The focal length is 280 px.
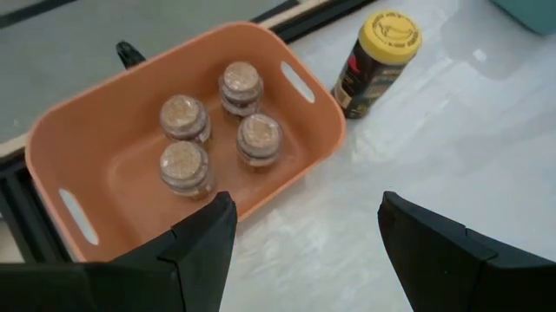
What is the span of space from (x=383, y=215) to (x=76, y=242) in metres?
0.189

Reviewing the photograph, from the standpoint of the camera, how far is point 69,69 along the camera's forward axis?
4.060 feet

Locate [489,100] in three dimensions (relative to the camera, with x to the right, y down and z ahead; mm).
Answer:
(265, -75, 353)

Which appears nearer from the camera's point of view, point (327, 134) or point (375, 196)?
point (327, 134)

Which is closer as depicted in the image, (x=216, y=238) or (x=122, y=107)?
(x=216, y=238)

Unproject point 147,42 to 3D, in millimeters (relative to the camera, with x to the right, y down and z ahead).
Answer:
(-632, -551, 1324)

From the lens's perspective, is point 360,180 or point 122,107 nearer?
point 122,107

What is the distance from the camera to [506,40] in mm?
394

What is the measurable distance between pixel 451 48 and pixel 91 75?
4.574 feet

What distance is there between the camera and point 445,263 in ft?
0.222

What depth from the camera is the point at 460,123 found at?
13.23 inches

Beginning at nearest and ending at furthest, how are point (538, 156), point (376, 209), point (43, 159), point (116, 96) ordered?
point (43, 159) < point (116, 96) < point (376, 209) < point (538, 156)

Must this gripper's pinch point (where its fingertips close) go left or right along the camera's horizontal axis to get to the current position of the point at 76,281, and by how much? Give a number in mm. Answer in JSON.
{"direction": "left", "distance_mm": 37}

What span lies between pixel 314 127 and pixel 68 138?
203 millimetres

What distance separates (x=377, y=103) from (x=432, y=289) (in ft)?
0.943

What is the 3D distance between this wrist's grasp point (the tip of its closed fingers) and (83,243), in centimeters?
16.3

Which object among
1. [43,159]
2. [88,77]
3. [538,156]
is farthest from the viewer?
[88,77]

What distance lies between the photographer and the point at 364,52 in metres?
0.235

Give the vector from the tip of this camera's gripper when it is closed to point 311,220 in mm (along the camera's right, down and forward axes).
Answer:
(20, 42, 166)

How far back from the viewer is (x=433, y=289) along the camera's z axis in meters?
0.073

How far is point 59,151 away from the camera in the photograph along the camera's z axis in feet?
0.688

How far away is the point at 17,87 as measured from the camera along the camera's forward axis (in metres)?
1.184

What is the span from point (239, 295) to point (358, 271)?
11.2 cm

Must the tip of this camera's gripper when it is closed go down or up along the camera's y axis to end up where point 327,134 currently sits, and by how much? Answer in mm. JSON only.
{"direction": "up", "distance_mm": 40}

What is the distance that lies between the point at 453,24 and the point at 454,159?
21.0cm

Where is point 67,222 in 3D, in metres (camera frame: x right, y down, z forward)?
(-0.142, 0.042, 0.185)

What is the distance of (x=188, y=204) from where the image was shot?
0.265 m
